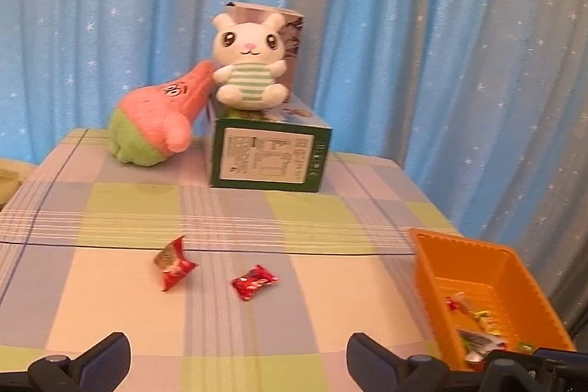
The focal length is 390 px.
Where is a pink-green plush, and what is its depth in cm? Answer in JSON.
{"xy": [150, 124], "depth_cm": 63.9}
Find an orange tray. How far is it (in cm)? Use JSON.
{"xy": [482, 270], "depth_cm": 53.2}
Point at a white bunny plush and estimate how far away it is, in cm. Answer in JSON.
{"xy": [247, 50], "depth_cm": 58.0}
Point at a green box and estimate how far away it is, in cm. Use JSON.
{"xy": [279, 147], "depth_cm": 63.9}
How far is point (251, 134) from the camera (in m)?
0.62
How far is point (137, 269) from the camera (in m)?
0.47
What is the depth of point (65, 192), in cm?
58.6
